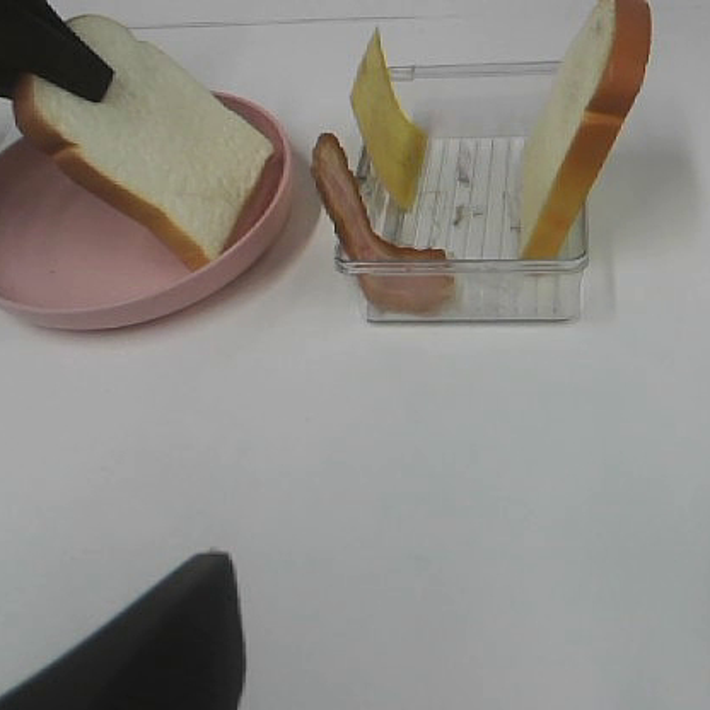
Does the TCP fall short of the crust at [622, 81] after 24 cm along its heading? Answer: Yes.
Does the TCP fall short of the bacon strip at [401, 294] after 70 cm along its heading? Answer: No.
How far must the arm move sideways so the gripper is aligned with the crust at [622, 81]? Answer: 7 cm right.
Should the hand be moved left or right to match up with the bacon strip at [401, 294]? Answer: Left.
